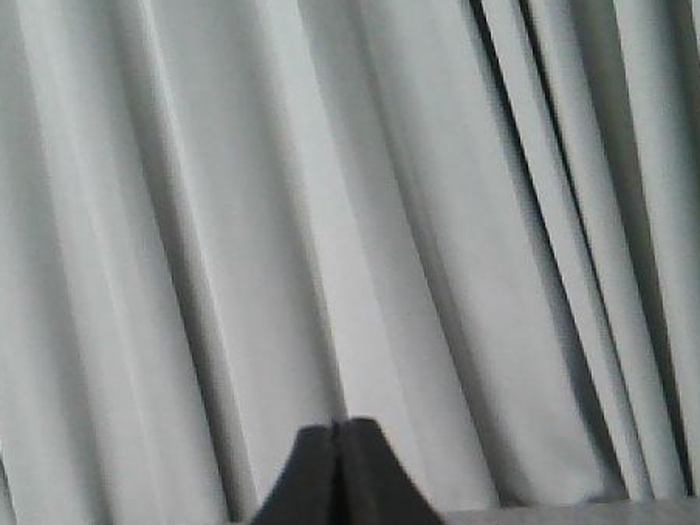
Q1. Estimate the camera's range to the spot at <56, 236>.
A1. approximately 86.9 centimetres

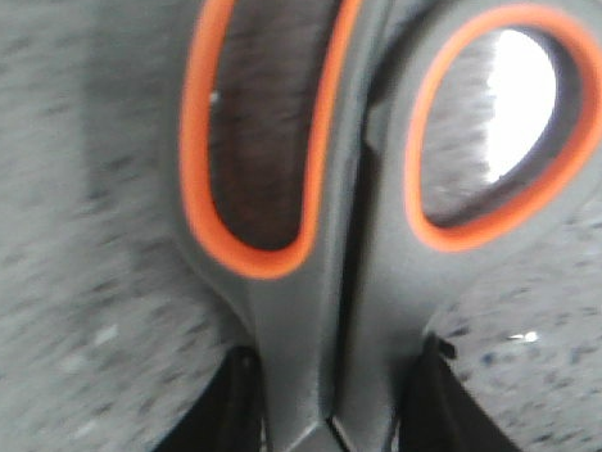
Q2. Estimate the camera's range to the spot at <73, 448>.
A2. approximately 14.8 centimetres

